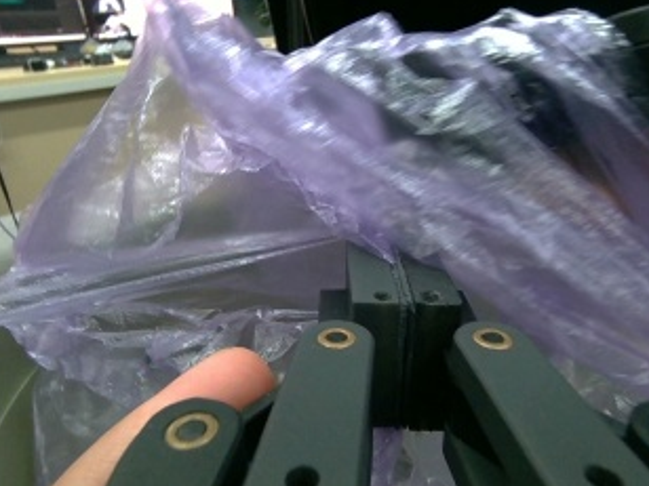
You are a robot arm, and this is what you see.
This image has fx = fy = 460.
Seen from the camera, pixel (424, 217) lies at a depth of 0.096 m.
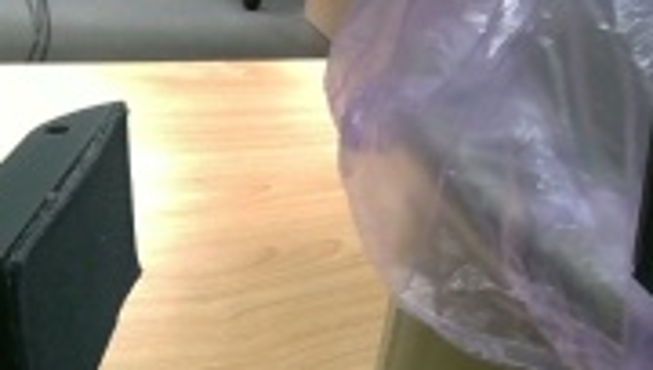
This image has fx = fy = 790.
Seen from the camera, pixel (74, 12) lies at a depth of 2.335 m.
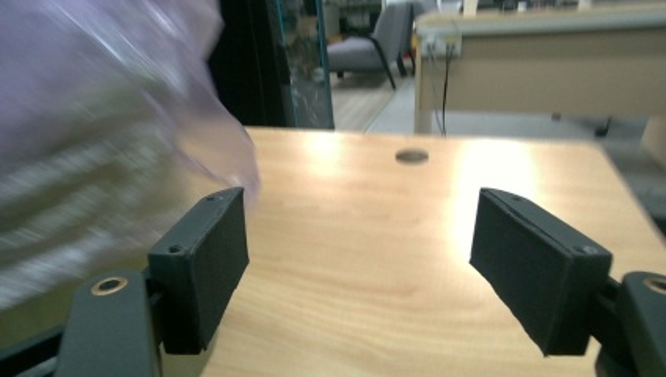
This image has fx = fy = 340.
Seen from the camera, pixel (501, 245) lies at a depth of 0.085 m.
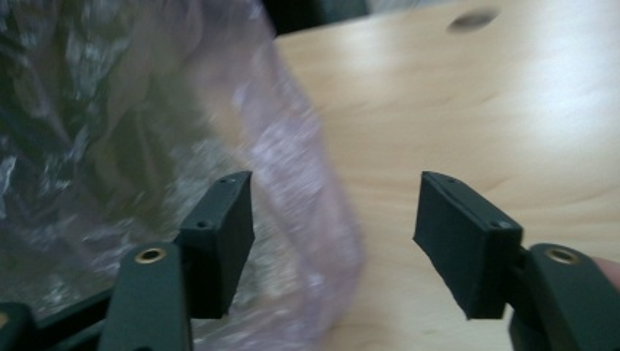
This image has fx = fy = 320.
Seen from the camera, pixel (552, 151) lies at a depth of 0.211 m.
